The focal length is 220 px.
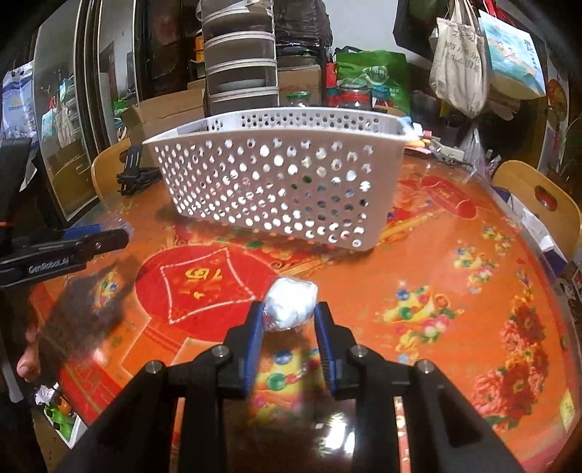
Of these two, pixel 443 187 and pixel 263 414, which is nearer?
pixel 263 414

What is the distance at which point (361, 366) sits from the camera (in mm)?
66

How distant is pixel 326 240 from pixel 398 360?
12.8 centimetres

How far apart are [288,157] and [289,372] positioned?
0.16 metres

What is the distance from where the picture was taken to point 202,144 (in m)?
0.18

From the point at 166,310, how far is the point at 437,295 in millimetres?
253

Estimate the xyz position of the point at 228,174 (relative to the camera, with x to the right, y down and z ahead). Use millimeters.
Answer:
(-56, -70, 195)

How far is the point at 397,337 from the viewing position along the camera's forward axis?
0.488 ft

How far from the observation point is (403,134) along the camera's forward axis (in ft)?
0.51

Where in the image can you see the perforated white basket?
(276, 182)

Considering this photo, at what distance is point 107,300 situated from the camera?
18.4 cm

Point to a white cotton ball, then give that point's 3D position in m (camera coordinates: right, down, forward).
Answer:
(290,304), at (0.001, 0.028, 0.113)

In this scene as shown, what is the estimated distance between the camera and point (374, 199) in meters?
0.17

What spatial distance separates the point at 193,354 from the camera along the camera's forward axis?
0.15 meters

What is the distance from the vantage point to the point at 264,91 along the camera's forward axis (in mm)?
559

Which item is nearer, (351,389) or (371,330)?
(351,389)

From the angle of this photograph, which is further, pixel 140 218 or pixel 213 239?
pixel 140 218

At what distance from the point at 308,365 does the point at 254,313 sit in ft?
0.22

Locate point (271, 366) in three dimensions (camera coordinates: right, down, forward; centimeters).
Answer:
(-1.2, 8.1, 14.1)
